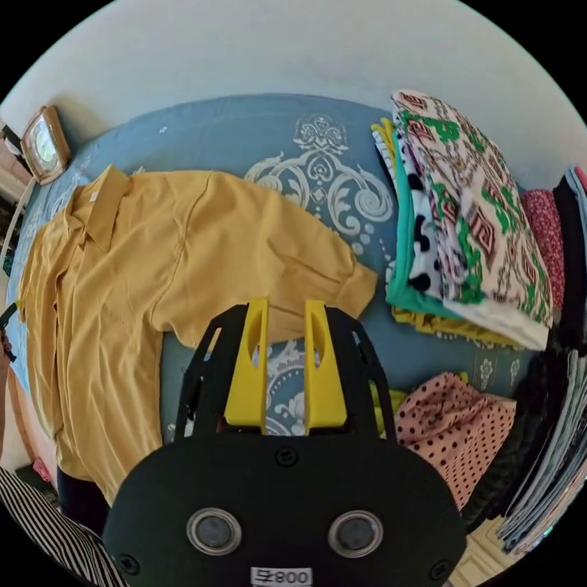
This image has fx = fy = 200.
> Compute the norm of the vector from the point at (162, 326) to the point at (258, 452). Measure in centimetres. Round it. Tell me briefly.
It comes to 30 cm.
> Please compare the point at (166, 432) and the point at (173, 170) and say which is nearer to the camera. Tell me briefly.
The nearer one is the point at (166, 432).
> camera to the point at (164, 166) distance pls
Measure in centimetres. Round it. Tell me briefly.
The point at (164, 166) sits about 36 cm away.
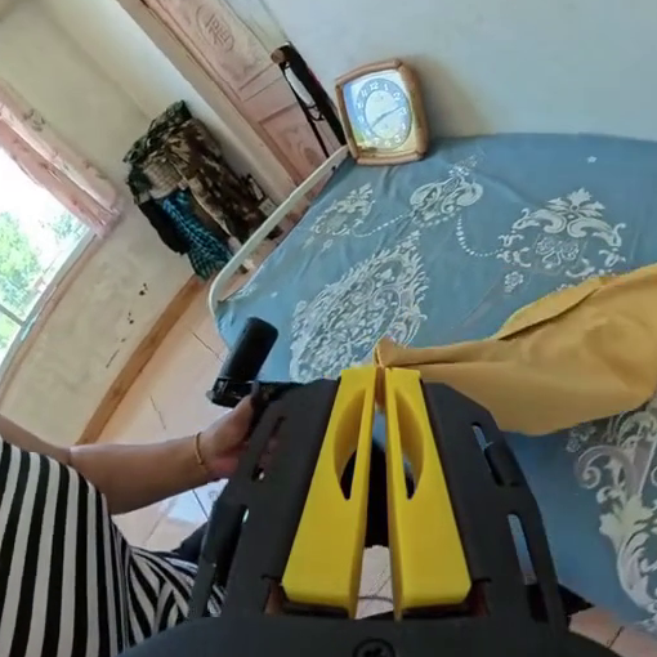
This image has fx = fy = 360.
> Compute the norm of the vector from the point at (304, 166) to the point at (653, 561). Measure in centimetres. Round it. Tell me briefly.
It comes to 265 cm.
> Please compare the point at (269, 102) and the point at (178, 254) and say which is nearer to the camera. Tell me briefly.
The nearer one is the point at (269, 102).
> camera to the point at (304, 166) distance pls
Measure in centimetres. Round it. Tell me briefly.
The point at (304, 166) sits about 243 cm away.
